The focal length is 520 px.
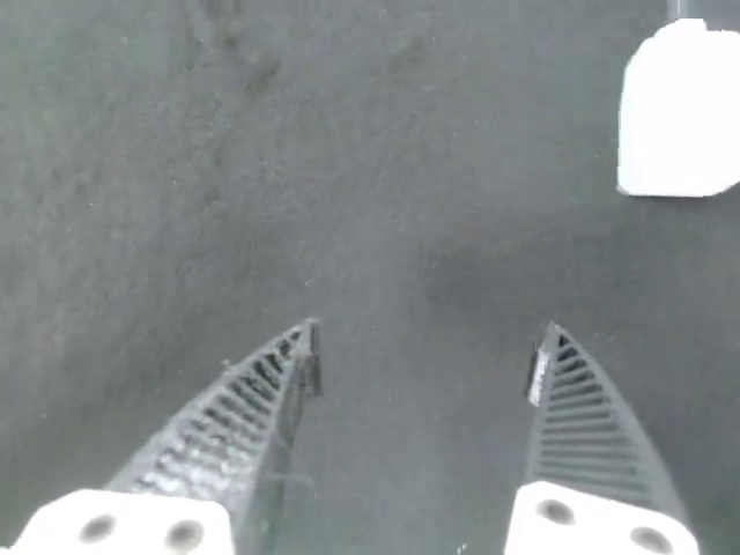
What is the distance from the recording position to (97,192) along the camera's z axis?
19.5cm

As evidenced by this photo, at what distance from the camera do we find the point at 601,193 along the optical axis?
0.180 meters

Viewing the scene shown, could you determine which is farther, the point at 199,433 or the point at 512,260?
the point at 512,260

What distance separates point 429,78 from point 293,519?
0.159 m

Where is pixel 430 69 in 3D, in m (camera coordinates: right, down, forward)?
(0.025, -0.073, 0.192)

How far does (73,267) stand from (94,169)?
0.037 m

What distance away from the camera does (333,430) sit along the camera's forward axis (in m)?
0.175

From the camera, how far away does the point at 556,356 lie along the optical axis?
11.6 centimetres

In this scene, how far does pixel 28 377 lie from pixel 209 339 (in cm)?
6.7

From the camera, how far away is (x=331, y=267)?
0.602 ft

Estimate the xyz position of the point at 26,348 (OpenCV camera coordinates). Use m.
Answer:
(-0.120, 0.028, 0.188)

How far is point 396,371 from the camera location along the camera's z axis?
0.176 metres

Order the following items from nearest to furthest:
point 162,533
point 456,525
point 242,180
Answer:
point 162,533, point 456,525, point 242,180

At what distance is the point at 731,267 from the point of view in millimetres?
173

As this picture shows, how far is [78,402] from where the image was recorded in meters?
0.183

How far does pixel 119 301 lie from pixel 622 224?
0.176 meters

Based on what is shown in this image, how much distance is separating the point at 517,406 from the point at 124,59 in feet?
0.627

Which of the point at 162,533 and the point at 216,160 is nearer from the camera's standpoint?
the point at 162,533

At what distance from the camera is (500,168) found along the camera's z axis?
184 millimetres

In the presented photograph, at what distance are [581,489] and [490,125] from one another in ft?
0.445

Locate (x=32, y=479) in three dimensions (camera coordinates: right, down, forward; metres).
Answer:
(-0.114, 0.072, 0.181)

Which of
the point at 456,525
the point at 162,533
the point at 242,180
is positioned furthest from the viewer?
the point at 242,180

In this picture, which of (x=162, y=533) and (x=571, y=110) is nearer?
(x=162, y=533)
